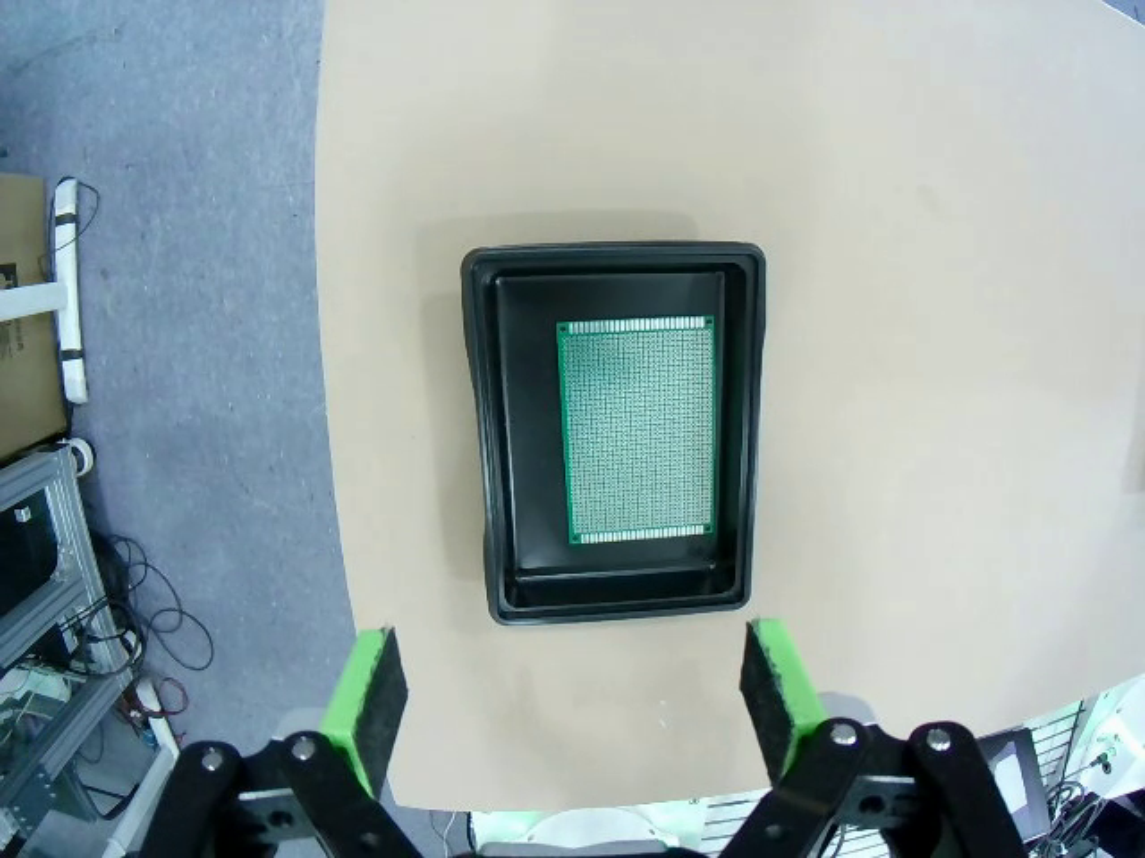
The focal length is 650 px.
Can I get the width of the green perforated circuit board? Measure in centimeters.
about 7.9 cm
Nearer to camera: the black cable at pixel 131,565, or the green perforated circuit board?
the green perforated circuit board
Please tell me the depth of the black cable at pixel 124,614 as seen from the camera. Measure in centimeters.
about 126.3 cm
